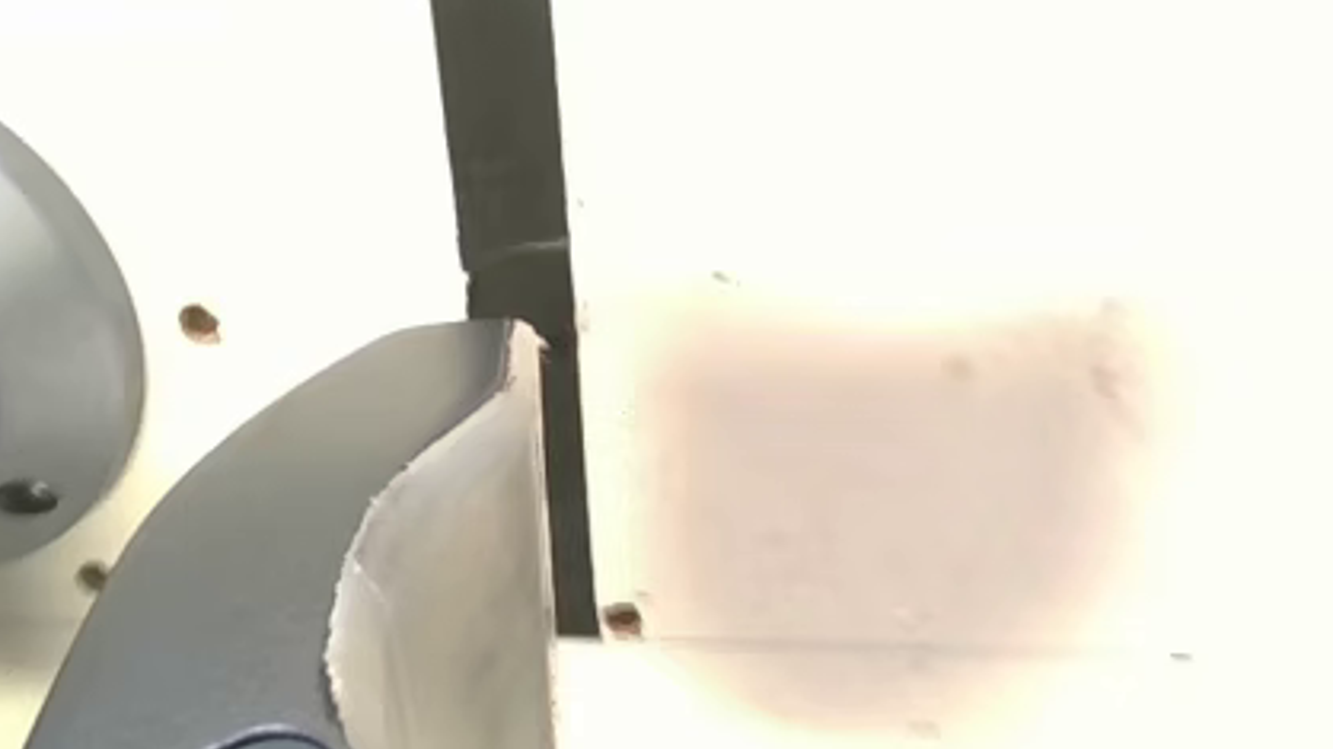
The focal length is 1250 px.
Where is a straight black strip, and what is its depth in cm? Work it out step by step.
Position in the image: (511, 192)
Opposite edges: (462, 254), (570, 245)
Size in pixels = sqrt((570 - 462)**2 + (254 - 245)**2) = 108 px
Real size ~ 1.9 cm
Depth = focal length * real size / size in pixels = 1250 * 1.9 / 108 = 22.0 cm
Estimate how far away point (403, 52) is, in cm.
20.7
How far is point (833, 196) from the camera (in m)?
0.209
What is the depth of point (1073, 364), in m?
0.218
